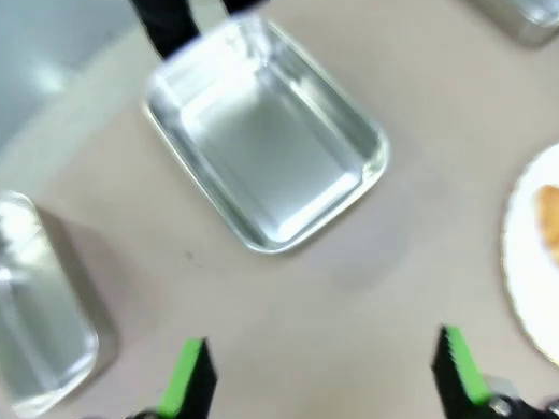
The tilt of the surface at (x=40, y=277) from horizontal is 1°.
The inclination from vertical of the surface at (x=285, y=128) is 89°.
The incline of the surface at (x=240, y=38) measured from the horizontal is 71°.
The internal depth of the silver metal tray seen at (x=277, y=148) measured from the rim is 5.1 cm.
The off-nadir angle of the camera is 14°.
